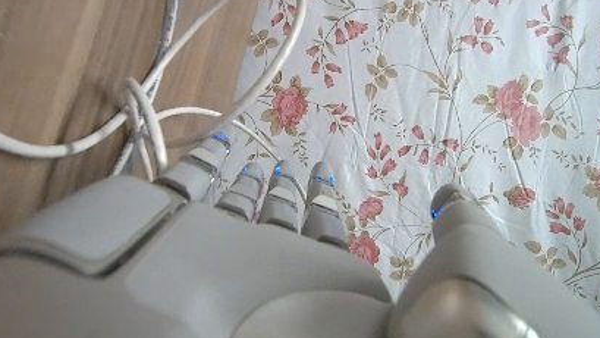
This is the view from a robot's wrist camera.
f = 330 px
Looking through the camera, the spot at (244, 116) is about 51 cm away.
Between the spot at (358, 71) and the spot at (25, 216), the one that lies farther from the camera is the spot at (358, 71).
Of the spot at (50, 169) and the spot at (175, 15), the one in front from the camera's view is the spot at (50, 169).
The spot at (408, 165) has a depth from the camera of 52 cm.
From the lens, the spot at (41, 163) is about 15 cm away.
